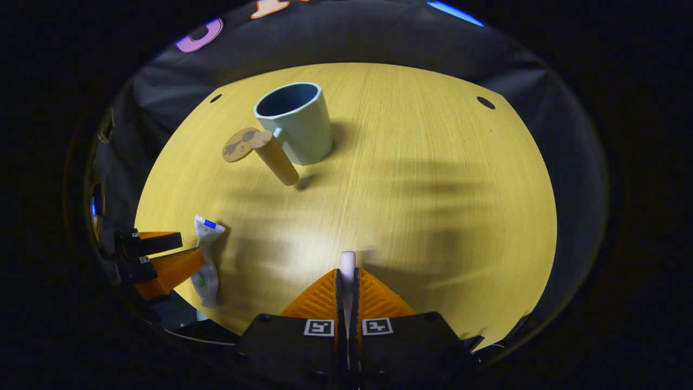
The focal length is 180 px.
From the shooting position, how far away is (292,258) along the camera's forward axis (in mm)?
182

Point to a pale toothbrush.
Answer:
[347,261]

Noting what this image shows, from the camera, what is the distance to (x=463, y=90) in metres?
0.290

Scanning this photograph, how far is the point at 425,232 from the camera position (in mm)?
181

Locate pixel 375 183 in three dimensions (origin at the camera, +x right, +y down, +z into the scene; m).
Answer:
(0.034, -0.022, 0.208)

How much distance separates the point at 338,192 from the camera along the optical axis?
207 millimetres

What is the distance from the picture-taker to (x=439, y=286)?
0.507 ft

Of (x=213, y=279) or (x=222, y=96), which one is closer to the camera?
(x=213, y=279)

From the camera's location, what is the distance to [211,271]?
161 mm

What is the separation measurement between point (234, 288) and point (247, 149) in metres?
0.244

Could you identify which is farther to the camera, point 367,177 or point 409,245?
point 367,177

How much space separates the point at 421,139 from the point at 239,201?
286 millimetres

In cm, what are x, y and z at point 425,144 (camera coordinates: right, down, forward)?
(11.5, -9.1, 22.5)

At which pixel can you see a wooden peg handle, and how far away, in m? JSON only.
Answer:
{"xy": [275, 157], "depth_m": 0.141}

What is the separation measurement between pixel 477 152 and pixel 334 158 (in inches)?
9.16

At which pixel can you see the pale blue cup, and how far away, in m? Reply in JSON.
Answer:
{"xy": [298, 127], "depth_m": 0.152}

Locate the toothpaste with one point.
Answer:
[208,284]

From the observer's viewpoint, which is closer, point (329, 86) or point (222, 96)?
point (329, 86)

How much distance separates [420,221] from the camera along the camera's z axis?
0.610 ft

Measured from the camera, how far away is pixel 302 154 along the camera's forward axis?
0.652 ft

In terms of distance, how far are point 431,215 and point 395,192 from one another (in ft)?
0.178
